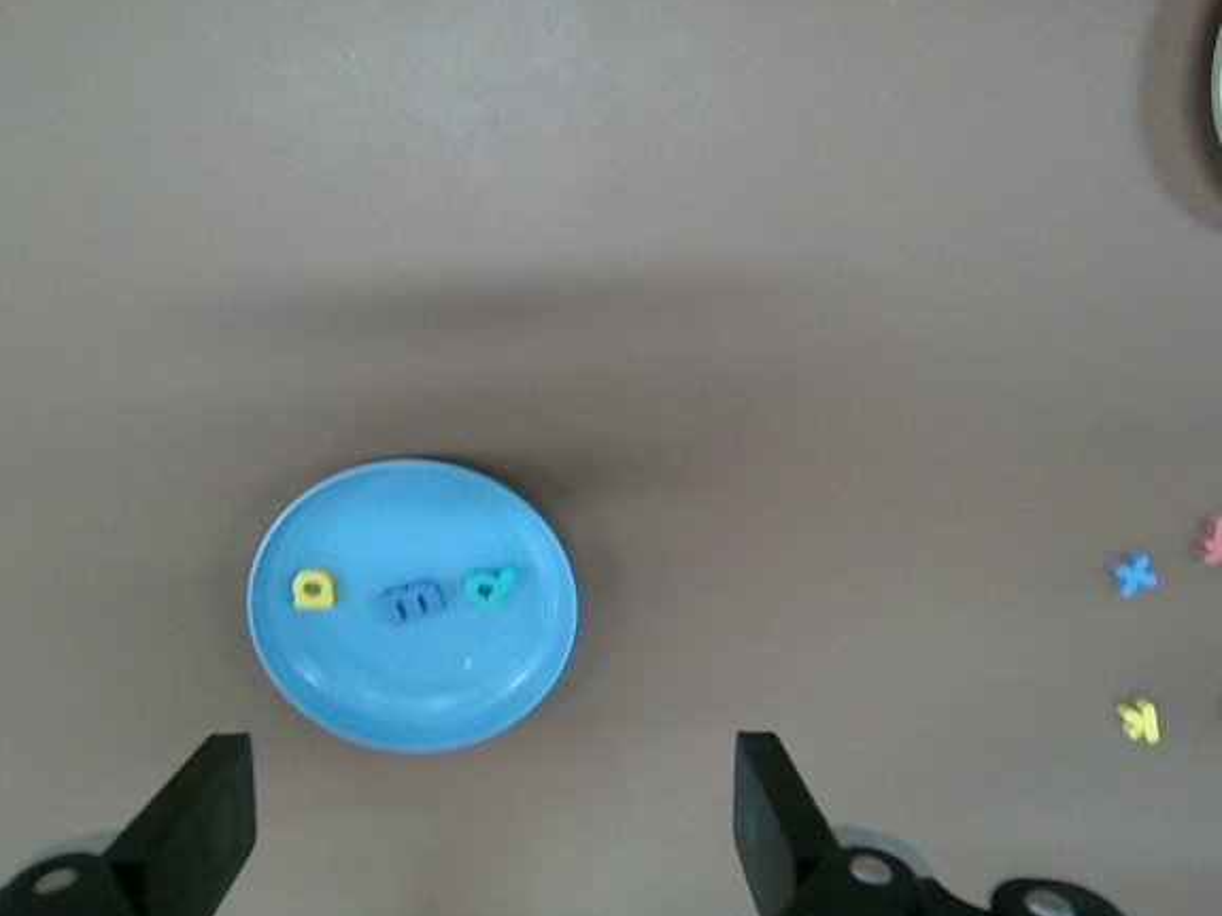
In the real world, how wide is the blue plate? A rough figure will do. about 20 centimetres
